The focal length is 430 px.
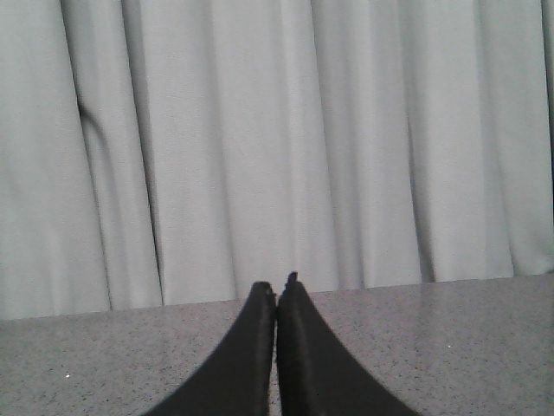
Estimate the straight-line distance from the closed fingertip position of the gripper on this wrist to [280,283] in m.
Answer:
0.548

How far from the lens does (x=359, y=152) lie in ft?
2.110

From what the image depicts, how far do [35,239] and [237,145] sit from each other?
309 millimetres

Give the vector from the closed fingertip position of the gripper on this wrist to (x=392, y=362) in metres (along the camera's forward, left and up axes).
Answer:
(0.327, -0.119, -0.144)

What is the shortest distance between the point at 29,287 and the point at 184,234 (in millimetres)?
224

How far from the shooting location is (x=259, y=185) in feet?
2.124

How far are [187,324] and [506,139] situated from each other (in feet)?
1.880

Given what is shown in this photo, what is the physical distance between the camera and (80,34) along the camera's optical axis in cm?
57.7

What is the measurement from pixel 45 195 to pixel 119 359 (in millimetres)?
255

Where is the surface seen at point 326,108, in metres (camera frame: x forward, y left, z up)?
(0.658, -0.076, 0.126)

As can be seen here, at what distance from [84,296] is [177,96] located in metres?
0.311

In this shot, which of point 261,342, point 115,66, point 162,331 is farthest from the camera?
point 115,66

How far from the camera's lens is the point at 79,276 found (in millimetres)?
602

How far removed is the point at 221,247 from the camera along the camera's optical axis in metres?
0.629

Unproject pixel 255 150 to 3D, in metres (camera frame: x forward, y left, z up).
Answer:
(0.643, 0.033, 0.061)

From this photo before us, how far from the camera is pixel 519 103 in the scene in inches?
27.37

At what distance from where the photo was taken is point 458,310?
22.26 inches

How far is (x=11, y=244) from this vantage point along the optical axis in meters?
0.594

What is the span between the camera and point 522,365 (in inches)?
16.87

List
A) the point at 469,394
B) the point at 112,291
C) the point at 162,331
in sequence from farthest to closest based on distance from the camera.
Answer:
the point at 112,291 > the point at 162,331 > the point at 469,394

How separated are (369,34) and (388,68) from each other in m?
0.057

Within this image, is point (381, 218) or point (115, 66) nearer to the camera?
point (115, 66)

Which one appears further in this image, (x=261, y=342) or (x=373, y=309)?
(x=373, y=309)

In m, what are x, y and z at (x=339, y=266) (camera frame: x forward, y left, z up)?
(0.671, -0.098, -0.119)

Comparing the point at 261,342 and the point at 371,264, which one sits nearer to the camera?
the point at 261,342

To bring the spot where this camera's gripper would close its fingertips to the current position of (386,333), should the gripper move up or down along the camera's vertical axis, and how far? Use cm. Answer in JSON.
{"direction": "down", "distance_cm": 13.5}

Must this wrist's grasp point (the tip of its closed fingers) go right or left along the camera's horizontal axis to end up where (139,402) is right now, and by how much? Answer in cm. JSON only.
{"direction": "left", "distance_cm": 12.5}
